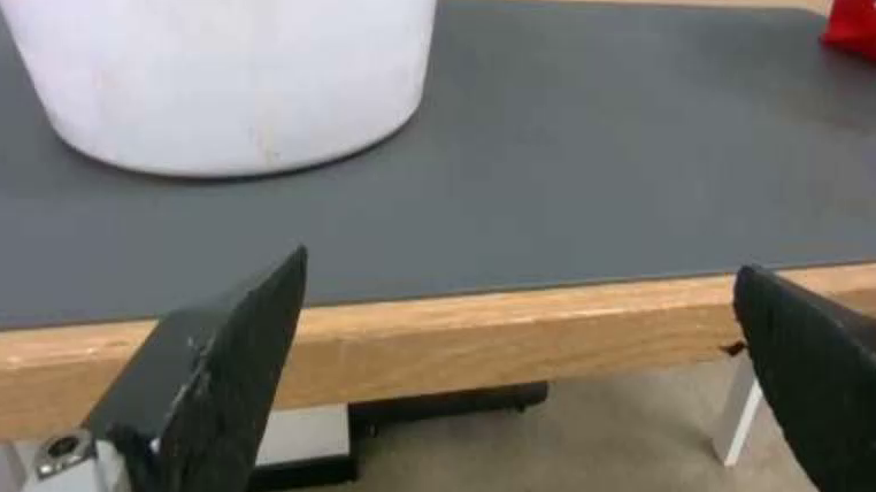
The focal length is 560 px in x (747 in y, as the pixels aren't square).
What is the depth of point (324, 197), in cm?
25.2
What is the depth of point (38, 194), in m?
0.24
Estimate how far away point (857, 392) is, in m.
0.09
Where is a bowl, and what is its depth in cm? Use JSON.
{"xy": [212, 16], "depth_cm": 22.0}
